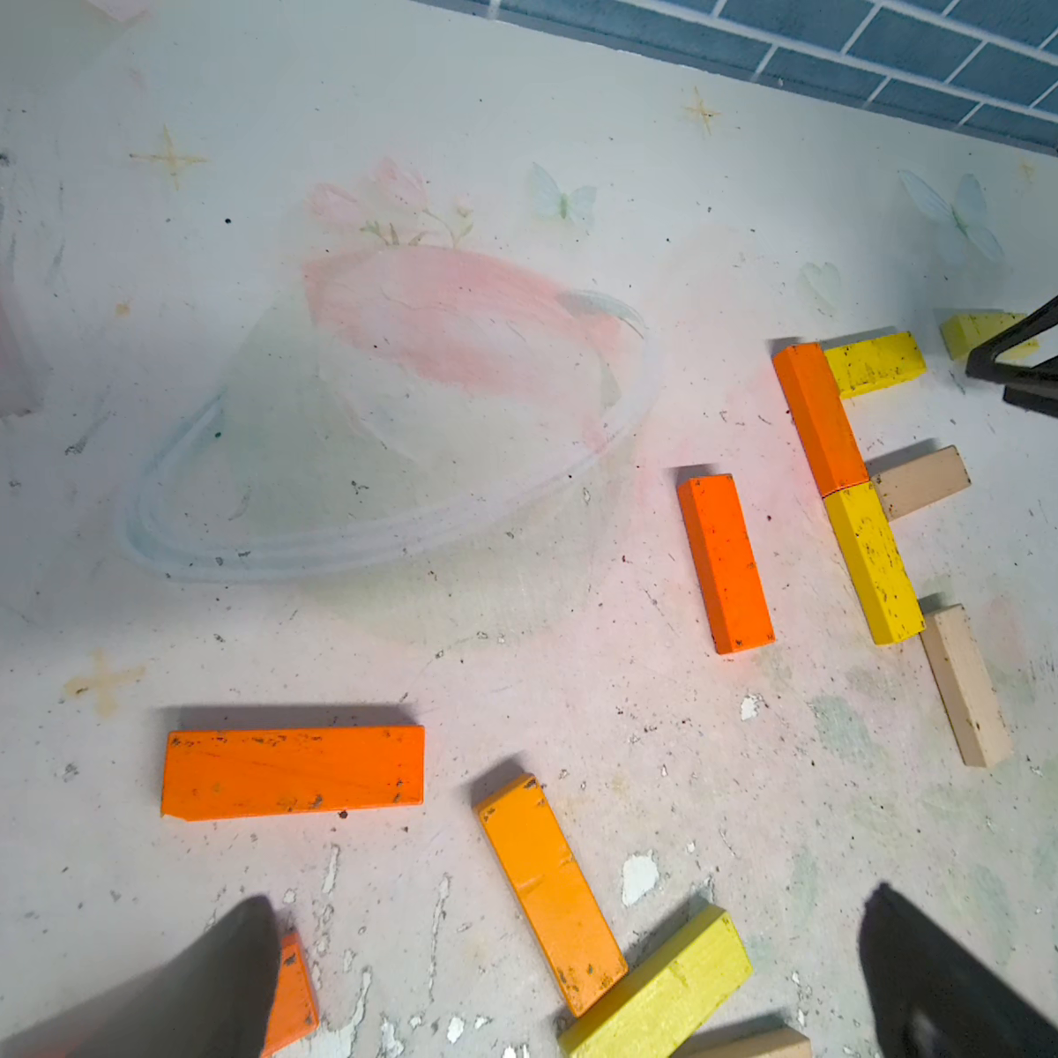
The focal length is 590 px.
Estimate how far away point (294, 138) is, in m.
0.288
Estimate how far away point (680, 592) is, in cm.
31.3
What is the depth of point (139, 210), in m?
0.255
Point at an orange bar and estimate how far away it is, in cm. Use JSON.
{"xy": [519, 821], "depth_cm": 24.7}
